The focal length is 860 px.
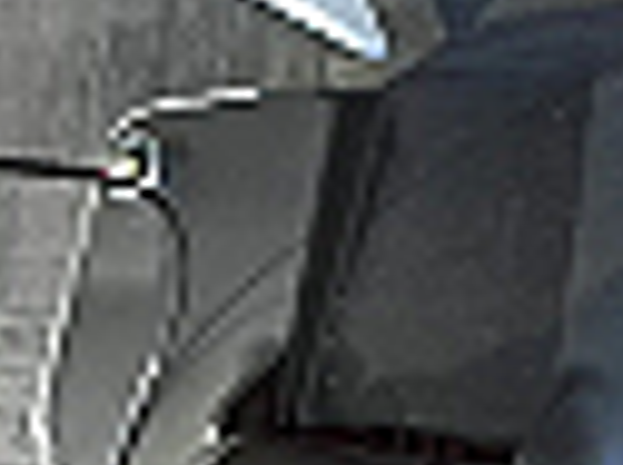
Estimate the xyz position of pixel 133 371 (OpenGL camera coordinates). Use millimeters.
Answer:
(-127, -103, -679)

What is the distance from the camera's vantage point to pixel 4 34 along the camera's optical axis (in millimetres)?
1320

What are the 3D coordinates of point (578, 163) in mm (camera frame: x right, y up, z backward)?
(174, 45, -543)

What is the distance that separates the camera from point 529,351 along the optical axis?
1.698 ft

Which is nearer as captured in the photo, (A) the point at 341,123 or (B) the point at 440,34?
(A) the point at 341,123

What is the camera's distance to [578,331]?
0.473 meters

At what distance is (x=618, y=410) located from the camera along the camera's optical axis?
447mm

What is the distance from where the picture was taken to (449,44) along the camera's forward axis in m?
0.890

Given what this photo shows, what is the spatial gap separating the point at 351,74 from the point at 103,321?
0.394 metres

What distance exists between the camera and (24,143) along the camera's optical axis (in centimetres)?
125.2

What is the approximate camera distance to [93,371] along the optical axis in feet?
2.312

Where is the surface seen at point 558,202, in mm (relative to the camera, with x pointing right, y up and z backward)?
(160, 19, -541)

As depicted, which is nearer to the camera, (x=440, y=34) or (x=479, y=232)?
(x=479, y=232)

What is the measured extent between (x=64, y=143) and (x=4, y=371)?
30.1 cm

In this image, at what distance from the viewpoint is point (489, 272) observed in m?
0.555

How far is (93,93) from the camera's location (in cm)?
118.6

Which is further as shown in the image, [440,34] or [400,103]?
[440,34]

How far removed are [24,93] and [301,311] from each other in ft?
2.626

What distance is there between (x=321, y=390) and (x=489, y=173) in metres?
0.188

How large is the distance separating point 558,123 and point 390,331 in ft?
0.593

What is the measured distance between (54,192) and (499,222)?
0.773 metres
